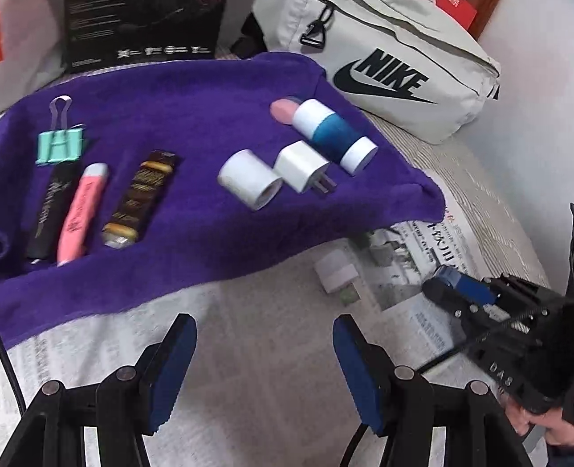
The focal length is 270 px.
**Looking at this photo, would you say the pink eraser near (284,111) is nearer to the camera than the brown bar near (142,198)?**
No

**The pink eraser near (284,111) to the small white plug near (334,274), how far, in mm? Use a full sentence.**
Between the pink eraser near (284,111) and the small white plug near (334,274), the distance is 160 millimeters.

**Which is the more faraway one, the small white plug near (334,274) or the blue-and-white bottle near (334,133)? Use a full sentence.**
Of the small white plug near (334,274) and the blue-and-white bottle near (334,133), the more remote from the camera is the blue-and-white bottle.

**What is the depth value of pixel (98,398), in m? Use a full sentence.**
Pixel (98,398) sits 0.051 meters from the camera.

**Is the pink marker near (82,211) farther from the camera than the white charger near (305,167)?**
No

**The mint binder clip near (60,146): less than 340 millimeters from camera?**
Yes

